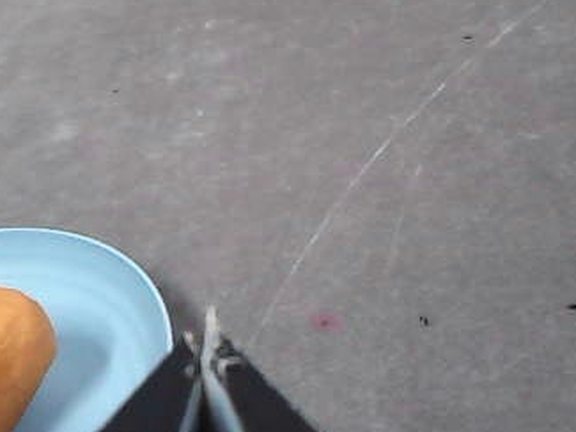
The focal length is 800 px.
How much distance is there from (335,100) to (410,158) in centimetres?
7.9

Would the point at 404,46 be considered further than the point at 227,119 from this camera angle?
Yes

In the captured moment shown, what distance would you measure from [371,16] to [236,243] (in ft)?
0.821

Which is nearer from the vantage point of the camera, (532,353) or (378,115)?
(532,353)

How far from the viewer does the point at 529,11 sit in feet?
1.680

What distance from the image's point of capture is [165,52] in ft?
1.819

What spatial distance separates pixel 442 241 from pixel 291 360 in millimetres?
87

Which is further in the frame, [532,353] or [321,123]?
[321,123]

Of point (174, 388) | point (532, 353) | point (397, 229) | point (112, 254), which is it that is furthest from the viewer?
point (397, 229)

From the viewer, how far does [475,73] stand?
1.496 ft

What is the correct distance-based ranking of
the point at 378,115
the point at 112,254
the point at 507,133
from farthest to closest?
1. the point at 378,115
2. the point at 507,133
3. the point at 112,254

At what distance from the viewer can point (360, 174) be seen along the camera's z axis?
39.2 centimetres

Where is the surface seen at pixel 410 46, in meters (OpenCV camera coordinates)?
(0.074, -0.104, 0.498)

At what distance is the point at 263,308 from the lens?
322 mm

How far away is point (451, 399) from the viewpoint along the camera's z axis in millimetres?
274

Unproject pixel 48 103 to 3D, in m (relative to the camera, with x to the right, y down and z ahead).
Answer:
(-0.158, -0.074, 0.514)

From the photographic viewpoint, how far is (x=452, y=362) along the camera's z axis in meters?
0.287

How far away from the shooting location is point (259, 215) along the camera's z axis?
37.6 cm

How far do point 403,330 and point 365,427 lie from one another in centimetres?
4.7

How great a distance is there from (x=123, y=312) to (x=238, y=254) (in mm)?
61

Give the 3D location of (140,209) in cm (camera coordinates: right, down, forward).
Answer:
(-7.3, -0.3, 39.4)

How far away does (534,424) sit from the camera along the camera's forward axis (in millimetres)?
262

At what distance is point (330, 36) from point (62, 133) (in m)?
0.188
